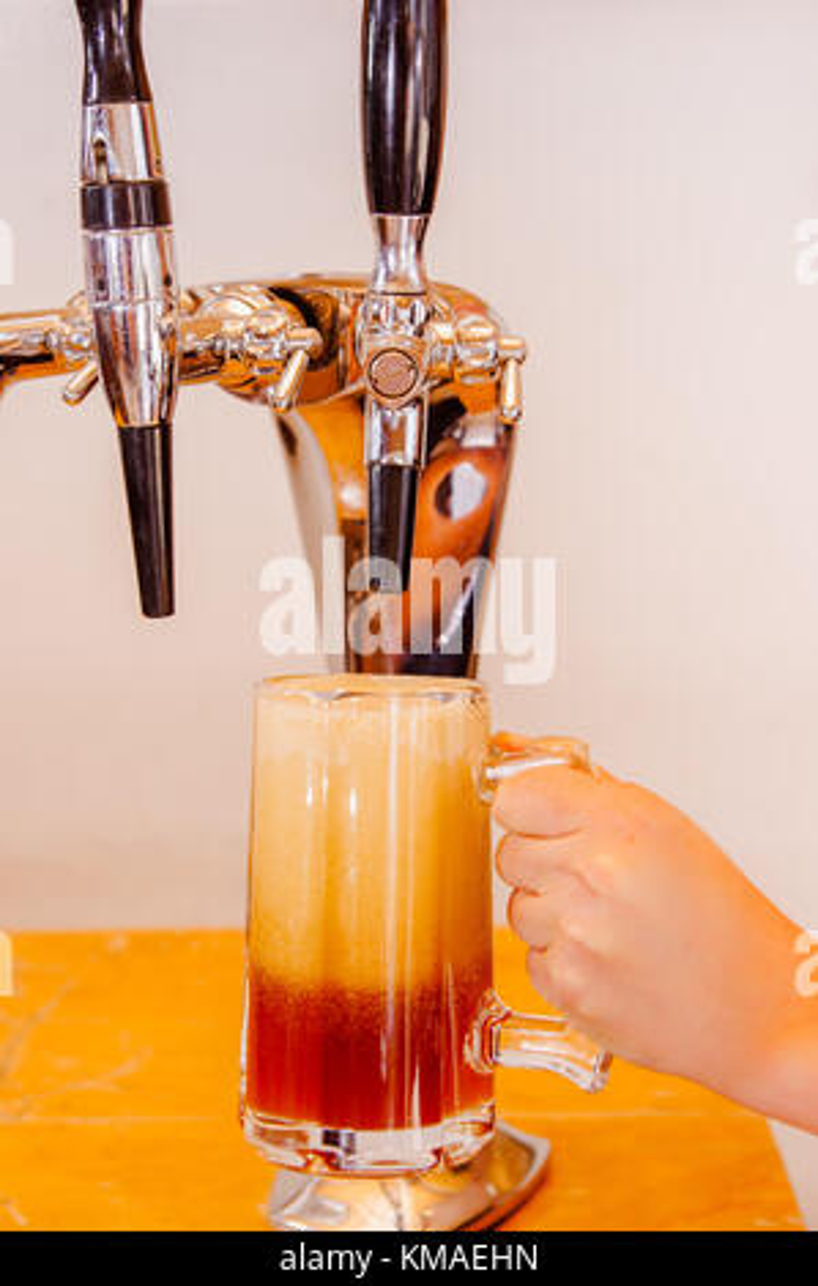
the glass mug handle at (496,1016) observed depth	68.3 cm.
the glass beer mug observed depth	65.2 cm.
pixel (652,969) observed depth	66.7 cm.
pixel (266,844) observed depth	66.8 cm.
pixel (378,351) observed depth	65.3 cm.
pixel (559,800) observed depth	66.3 cm.
